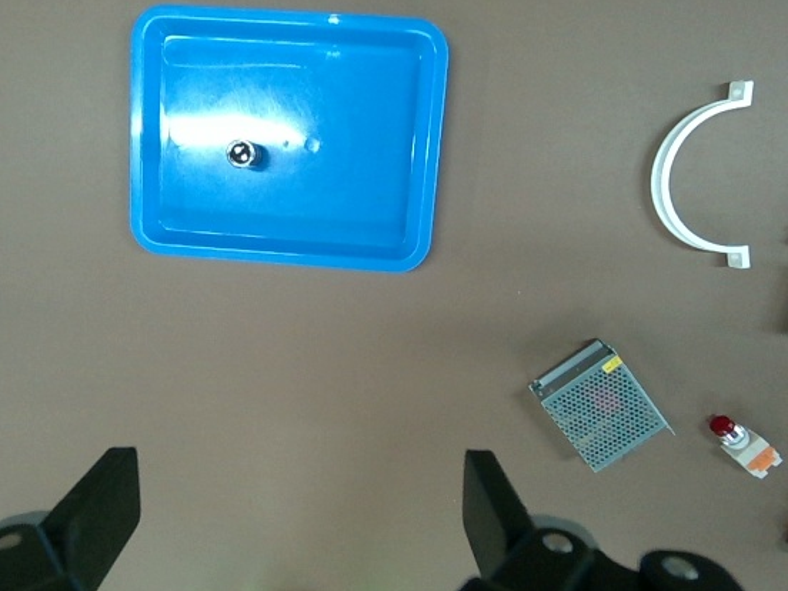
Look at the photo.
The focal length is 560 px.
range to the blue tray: 61.6 cm
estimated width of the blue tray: 33.0 cm
